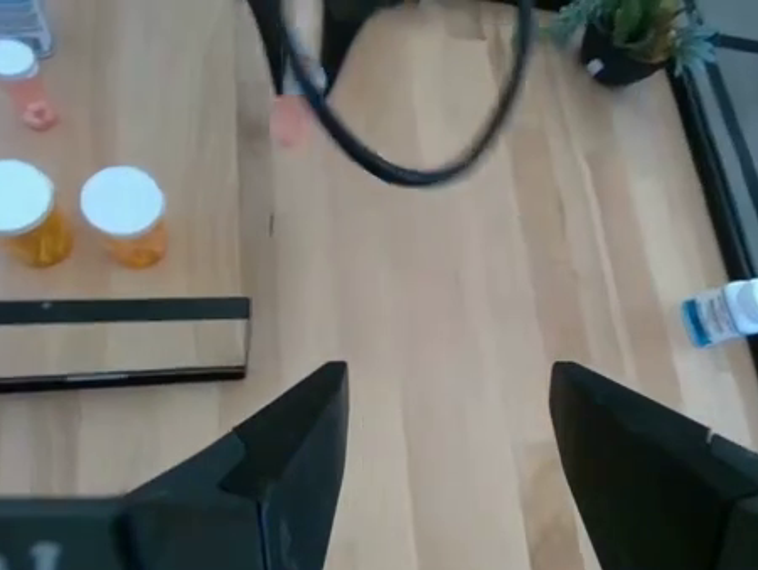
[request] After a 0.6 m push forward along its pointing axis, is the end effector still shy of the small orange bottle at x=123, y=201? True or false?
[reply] false
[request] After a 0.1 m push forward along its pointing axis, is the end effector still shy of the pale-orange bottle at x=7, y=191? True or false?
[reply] true
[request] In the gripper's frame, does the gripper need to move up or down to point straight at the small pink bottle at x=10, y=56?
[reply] up
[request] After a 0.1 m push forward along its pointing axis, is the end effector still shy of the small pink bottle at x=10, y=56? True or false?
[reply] true
